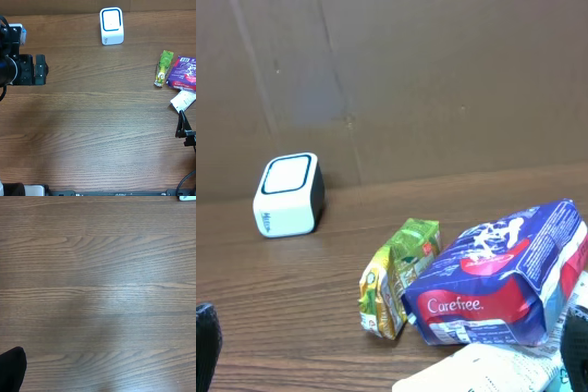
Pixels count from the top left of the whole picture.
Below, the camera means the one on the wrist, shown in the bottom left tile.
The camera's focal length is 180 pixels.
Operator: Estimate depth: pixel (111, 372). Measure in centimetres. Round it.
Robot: 43 cm
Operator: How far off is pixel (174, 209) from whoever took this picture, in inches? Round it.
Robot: 17 in
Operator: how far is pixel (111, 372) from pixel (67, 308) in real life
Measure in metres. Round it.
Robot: 0.19 m
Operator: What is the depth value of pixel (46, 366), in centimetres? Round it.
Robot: 43 cm
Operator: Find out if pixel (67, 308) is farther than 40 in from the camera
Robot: no
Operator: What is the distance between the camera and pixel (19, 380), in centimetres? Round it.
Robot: 9 cm
